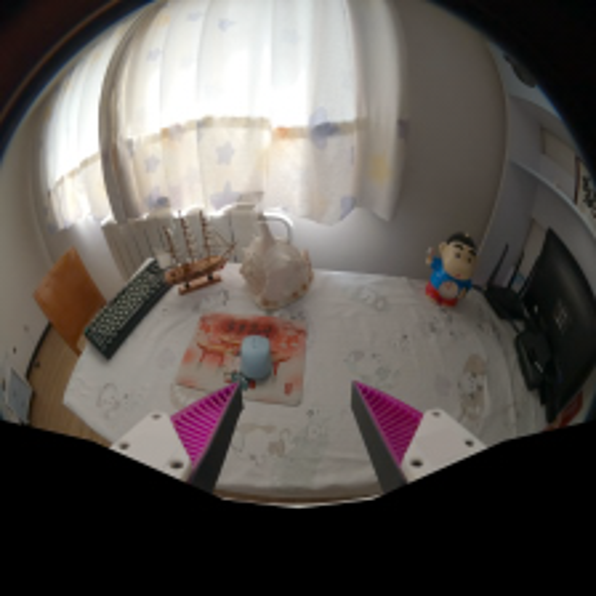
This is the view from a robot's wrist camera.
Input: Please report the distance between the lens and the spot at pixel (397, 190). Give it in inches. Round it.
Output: I'd estimate 25 in.
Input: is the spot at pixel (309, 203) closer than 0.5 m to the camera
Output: No.
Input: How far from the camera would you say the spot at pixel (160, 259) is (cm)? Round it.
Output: 50 cm or so.
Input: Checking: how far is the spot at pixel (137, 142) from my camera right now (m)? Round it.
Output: About 0.55 m.
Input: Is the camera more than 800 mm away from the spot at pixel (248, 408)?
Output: No.
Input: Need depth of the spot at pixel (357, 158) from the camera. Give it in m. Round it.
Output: Close to 0.63 m.
